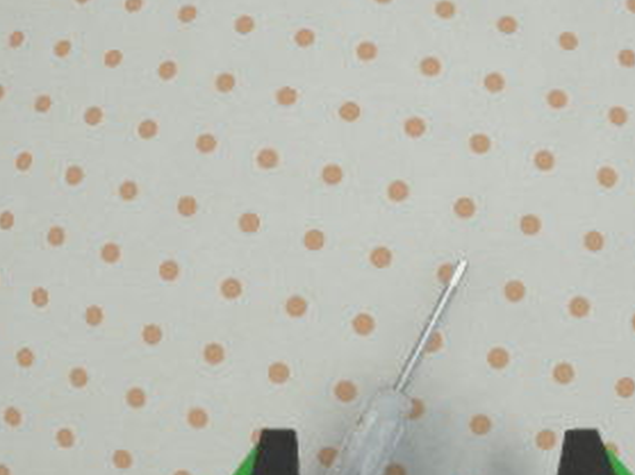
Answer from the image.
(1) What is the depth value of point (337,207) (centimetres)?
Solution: 26.9cm.
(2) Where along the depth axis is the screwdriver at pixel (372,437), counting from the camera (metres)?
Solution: 0.242m.
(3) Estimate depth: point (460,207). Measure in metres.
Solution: 0.264m.
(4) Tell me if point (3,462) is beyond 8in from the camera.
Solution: Yep.
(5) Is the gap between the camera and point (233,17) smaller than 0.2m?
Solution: Nope.
